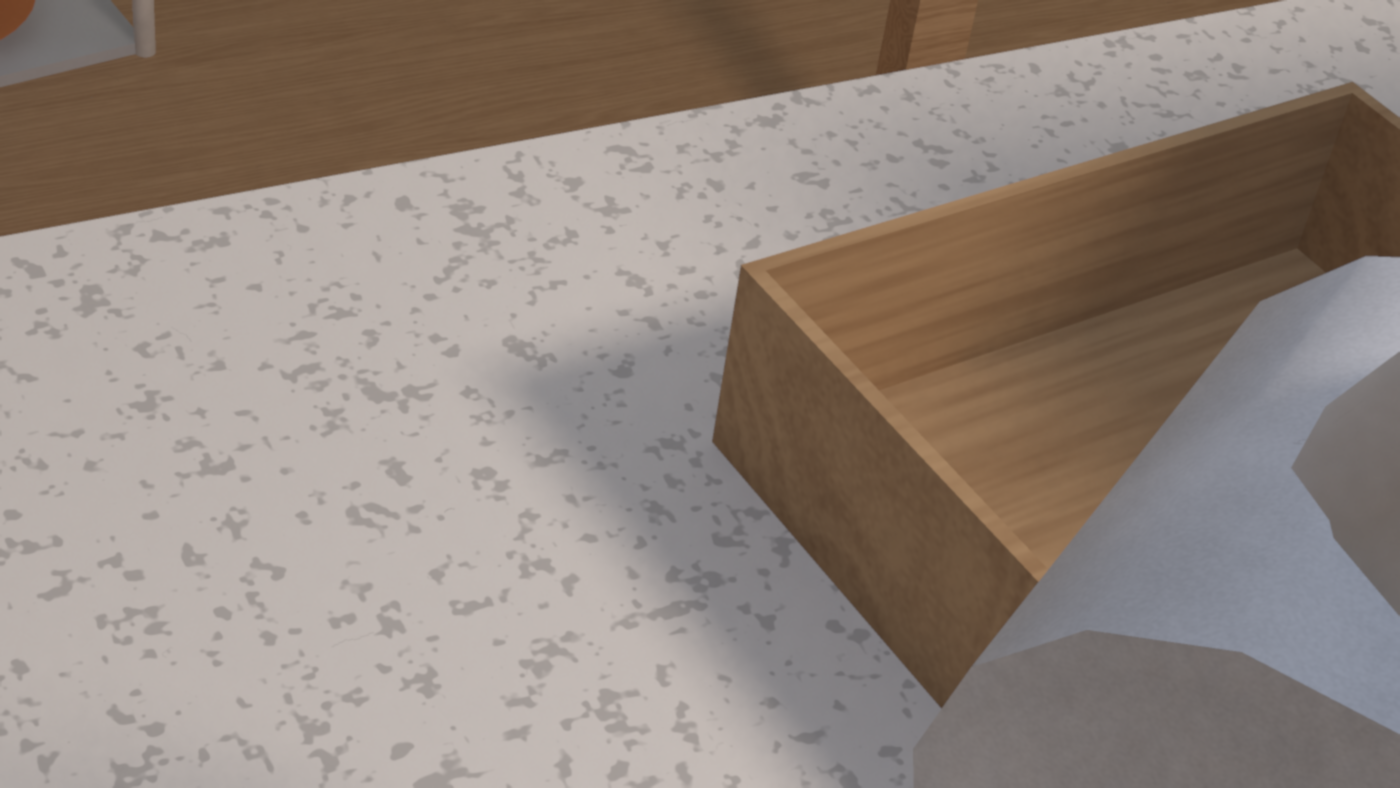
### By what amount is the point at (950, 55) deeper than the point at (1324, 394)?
The point at (950, 55) is 179.1cm farther back.

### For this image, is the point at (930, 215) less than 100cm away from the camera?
Yep.

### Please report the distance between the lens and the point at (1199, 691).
Around 29.8cm.

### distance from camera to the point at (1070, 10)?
I'd say 259.9cm.

